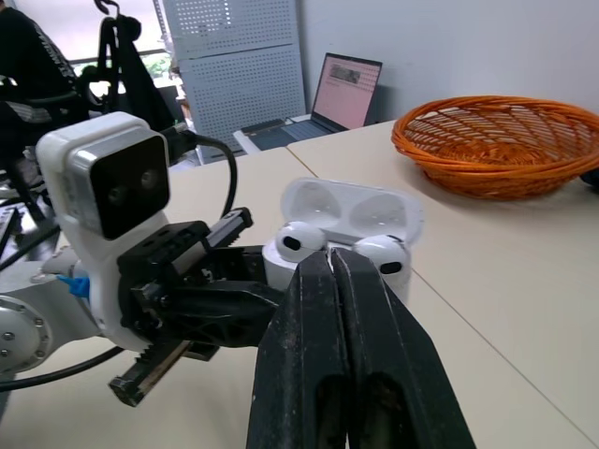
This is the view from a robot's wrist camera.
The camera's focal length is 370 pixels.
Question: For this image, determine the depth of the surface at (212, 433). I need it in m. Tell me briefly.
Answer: From the viewpoint of this photo, the surface at (212, 433) is 0.261 meters away.

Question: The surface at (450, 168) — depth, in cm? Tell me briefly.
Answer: The distance from the camera to the surface at (450, 168) is 46.8 centimeters.

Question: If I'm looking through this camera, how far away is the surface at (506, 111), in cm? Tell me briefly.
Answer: From where the picture was taken, the surface at (506, 111) is about 60.7 centimeters away.

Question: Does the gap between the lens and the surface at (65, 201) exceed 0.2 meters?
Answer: nope

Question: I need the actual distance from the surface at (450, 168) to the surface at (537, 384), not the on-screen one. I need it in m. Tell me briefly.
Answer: The distance from the surface at (450, 168) to the surface at (537, 384) is 0.272 meters.

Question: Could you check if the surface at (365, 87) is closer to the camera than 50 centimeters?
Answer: nope

